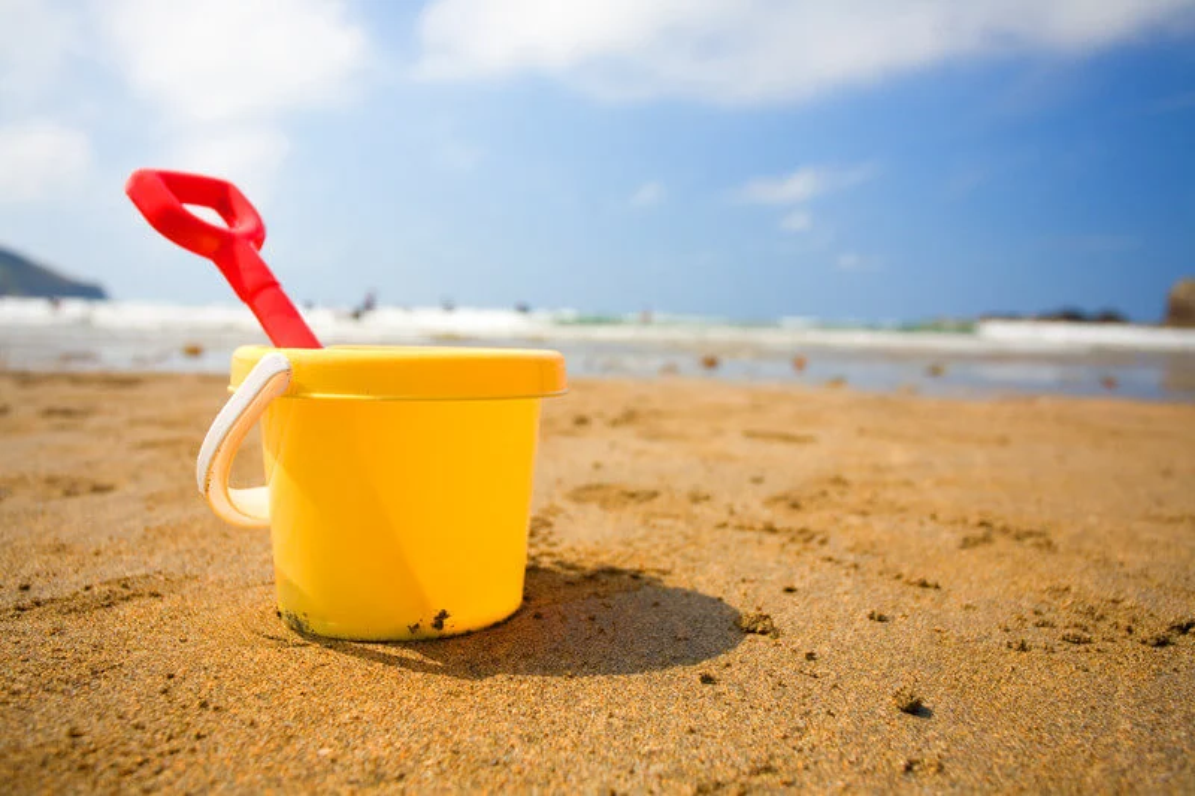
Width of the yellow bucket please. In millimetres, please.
Looks like 173 millimetres.
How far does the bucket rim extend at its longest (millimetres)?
It measures roughly 167 millimetres.
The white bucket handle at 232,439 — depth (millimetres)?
Roughly 470 millimetres from the viewpoint.
